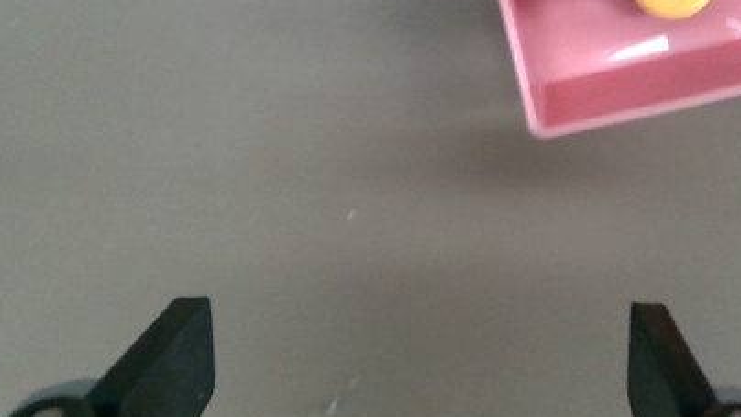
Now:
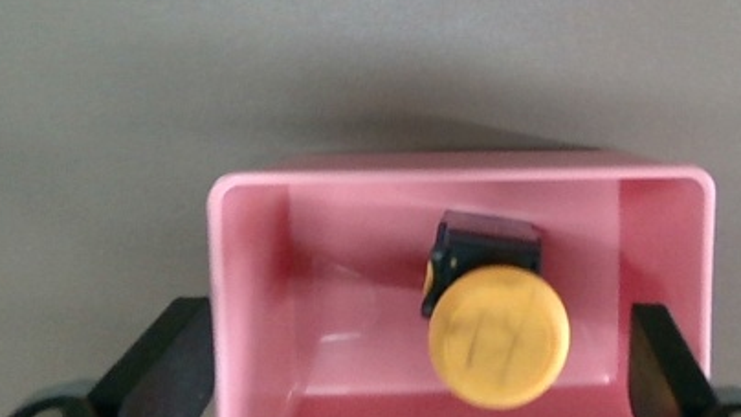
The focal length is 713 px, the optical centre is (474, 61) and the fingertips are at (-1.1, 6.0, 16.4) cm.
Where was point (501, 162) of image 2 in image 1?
out of view
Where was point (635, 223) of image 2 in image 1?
out of view
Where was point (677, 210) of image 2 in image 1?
out of view
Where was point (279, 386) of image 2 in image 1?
[537, 74]
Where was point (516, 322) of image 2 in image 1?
out of view
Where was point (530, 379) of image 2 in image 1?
out of view
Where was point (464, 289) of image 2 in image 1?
out of view
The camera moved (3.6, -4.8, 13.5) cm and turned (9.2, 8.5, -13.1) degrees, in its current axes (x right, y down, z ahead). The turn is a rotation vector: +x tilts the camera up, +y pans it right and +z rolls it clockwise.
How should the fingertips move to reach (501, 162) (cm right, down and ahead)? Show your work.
Same point in image 1: out of view, so can't triangulate
Estimated depth ≈ 23.2 cm
Right of the camera = (x − centre x) × depth / focal length = (501 − 474) × 23.2 / 713 = 0.9 cm
Down from the camera = (y − centre y) × depth / focal length = (162 − 61) × 23.2 / 713 = 3.3 cm
Offset = (right, down, depth) − fingertips = (0.9, 3.3, 23.2) − (-1.1, 6.0, 16.4) = (2.0, -2.7, 6.8) cm
Between the fingers? no
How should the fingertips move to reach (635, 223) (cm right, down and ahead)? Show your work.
Same point in image 1: out of view, so can't triangulate
Estimated depth ≈ 26.0 cm
Right of the camera = (x − centre x) × depth / focal length = (635 − 474) × 26.0 / 713 = 5.9 cm
Down from the camera = (y − centre y) × depth / focal length = (223 − 61) × 26.0 / 713 = 5.9 cm
Offset = (right, down, depth) − fingertips = (5.9, 5.9, 26.0) − (-1.1, 6.0, 16.4) = (7.0, -0.1, 9.6) cm
Between the fingers? no
